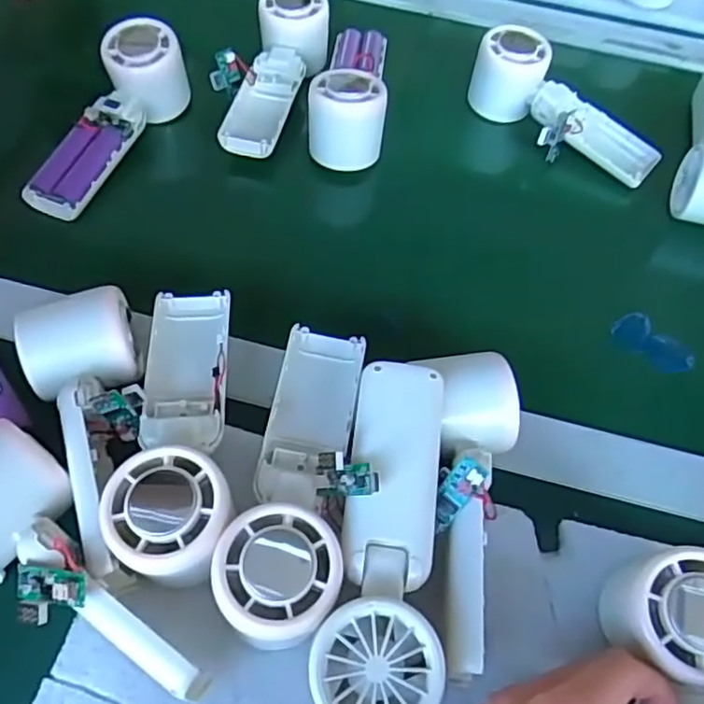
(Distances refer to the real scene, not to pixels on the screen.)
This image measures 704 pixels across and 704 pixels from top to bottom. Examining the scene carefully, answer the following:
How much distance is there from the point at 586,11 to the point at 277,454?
0.550 meters

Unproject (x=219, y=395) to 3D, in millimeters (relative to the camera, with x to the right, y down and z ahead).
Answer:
(-71, 23, 350)

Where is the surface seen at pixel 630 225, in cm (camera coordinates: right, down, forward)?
(21.9, -10.0, 51.2)

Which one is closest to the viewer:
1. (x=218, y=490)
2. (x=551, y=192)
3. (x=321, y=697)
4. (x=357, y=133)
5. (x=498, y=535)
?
(x=321, y=697)

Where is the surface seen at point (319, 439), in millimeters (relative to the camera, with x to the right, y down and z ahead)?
(-18, 48, 359)

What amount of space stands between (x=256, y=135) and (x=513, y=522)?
1.068 feet

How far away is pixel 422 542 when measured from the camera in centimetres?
30.2

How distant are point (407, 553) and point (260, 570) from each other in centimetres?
13.8

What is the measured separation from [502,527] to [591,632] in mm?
65

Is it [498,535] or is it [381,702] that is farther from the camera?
[498,535]

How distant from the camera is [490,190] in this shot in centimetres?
58.8

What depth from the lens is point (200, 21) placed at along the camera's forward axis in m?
0.726

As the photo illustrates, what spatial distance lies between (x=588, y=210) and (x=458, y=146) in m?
0.131

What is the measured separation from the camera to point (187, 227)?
0.519 meters

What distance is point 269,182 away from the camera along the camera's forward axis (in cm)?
51.7

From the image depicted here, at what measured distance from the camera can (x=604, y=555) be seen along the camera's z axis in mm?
340

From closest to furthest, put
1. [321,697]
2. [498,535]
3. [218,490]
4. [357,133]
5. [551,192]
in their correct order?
[321,697], [218,490], [498,535], [357,133], [551,192]

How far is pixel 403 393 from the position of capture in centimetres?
32.3

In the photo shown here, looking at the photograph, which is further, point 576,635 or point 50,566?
point 576,635

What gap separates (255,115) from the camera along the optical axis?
49.7 cm

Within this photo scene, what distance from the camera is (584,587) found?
33.3 centimetres

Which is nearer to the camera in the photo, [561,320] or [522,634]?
[522,634]

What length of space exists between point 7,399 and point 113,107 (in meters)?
0.234
